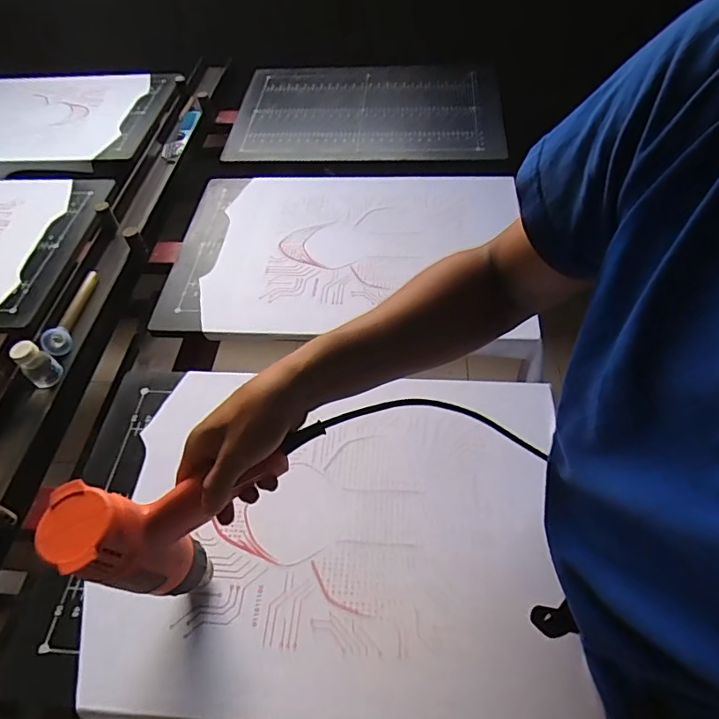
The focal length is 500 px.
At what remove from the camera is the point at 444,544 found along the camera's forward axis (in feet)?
1.856

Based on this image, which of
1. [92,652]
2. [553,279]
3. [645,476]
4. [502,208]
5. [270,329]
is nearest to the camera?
[645,476]

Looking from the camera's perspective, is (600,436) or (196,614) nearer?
(600,436)

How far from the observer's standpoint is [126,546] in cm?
38.4

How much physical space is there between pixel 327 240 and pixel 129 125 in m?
0.673

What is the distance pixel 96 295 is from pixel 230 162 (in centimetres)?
42.8

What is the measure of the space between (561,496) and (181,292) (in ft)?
2.215

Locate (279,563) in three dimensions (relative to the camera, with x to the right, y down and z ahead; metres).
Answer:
(-0.089, 0.228, 0.564)

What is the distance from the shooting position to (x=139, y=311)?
3.369 feet

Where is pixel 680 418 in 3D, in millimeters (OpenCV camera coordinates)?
(176, 33, 277)

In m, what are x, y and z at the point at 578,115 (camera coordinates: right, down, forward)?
(0.152, -0.169, 0.350)

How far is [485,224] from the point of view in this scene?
917 mm

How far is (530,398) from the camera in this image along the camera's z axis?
27.61 inches

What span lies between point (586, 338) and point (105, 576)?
16.18 inches

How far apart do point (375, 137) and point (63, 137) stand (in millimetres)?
835

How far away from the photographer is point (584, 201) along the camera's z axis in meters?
0.341

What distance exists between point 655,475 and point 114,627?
54.7 cm

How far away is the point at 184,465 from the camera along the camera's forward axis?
16.45 inches

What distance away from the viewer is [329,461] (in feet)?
2.106

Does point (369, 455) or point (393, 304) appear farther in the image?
point (369, 455)

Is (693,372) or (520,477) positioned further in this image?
(520,477)

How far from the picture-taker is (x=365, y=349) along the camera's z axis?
16.65 inches

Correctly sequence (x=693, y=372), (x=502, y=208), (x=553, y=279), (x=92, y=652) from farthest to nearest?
1. (x=502, y=208)
2. (x=92, y=652)
3. (x=553, y=279)
4. (x=693, y=372)
